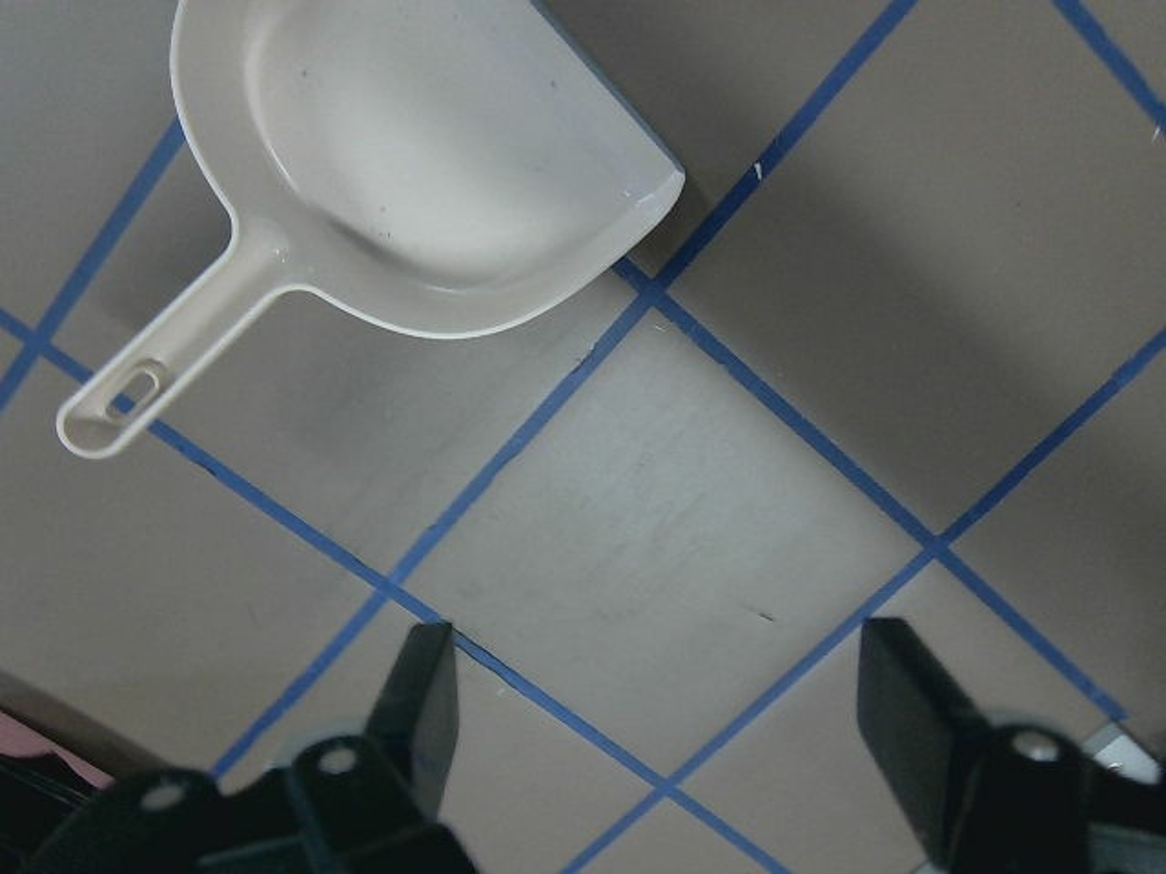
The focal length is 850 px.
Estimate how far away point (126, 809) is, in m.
0.093
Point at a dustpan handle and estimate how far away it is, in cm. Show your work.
Location: (139, 383)
Opposite edges: (71, 449), (279, 245)
Span in pixels = √((279 − 71)² + (449 − 245)²) = 291 px
Physical span ≈ 12.9 cm
Distance = focal length × physical span / span in pixels = 850 × 12.9 / 291 = 37.7 cm
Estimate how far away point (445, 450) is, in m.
0.490
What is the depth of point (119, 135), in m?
0.429
